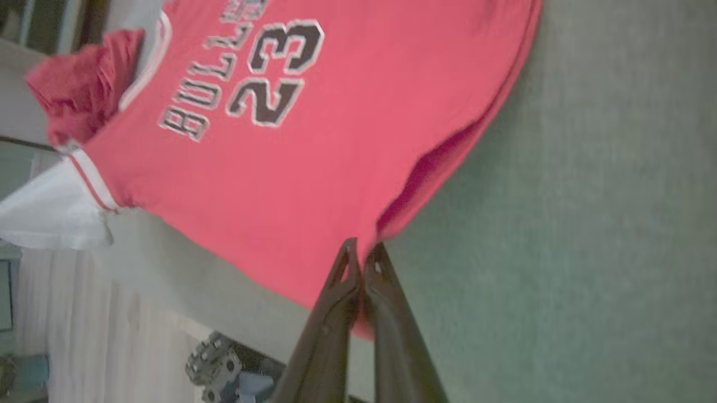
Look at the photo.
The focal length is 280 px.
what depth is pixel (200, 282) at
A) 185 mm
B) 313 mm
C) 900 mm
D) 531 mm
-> B
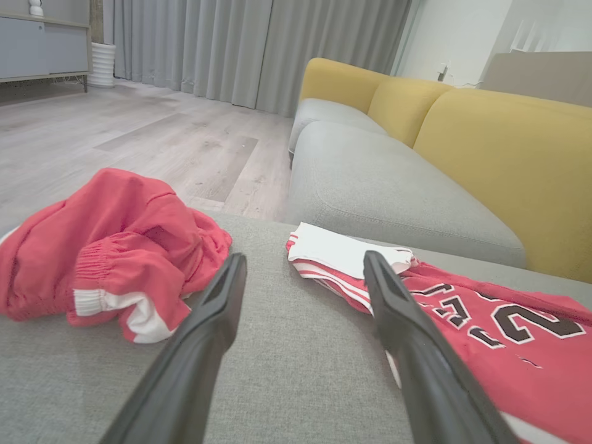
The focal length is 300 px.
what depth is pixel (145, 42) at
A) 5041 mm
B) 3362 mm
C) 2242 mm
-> B
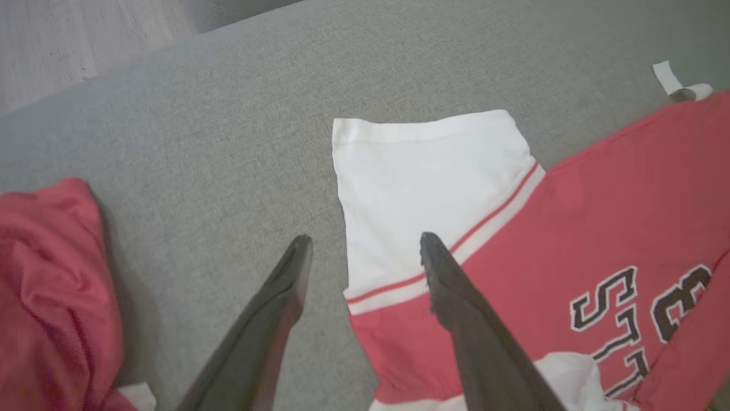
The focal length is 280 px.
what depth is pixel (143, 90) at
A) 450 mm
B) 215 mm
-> B
